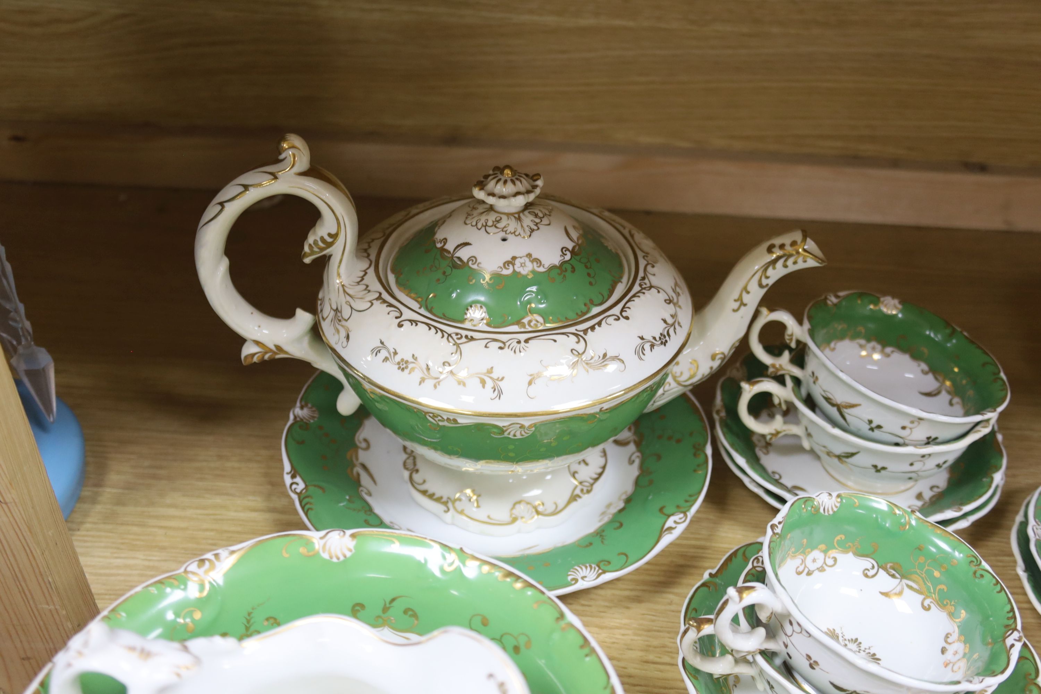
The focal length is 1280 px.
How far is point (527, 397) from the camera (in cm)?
50.3
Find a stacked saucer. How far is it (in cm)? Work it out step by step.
Location: (869, 413)
Endpoints: (717, 388), (996, 428)
Span in pixels = √((996 − 717)² + (428 − 388)²) = 282 px
True span ≈ 13.2 cm
Depth = focal length × true span ÷ span in pixels = 1280 × 13.2 ÷ 282 = 59.9 cm
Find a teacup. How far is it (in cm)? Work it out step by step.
Location: (888, 368)
Endpoints: (753, 325), (1005, 406)
Span in pixels = √((1005 − 753)² + (406 − 325)²) = 265 px
True span ≈ 12.8 cm
Depth = focal length × true span ÷ span in pixels = 1280 × 12.8 ÷ 265 = 61.8 cm
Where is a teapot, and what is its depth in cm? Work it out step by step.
Location: (491, 311)
Endpoints: (200, 275), (736, 343)
Span in pixels = √((736 − 200)² + (343 − 275)²) = 540 px
True span ≈ 22.3 cm
Depth = focal length × true span ÷ span in pixels = 1280 × 22.3 ÷ 540 = 52.9 cm
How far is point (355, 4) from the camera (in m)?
0.747
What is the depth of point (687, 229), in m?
0.790
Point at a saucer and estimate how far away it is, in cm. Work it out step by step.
Location: (551, 557)
Endpoints: (285, 469), (697, 507)
Span in pixels = √((697 − 285)² + (507 − 469)²) = 414 px
True span ≈ 18.8 cm
Depth = focal length × true span ÷ span in pixels = 1280 × 18.8 ÷ 414 = 58.1 cm
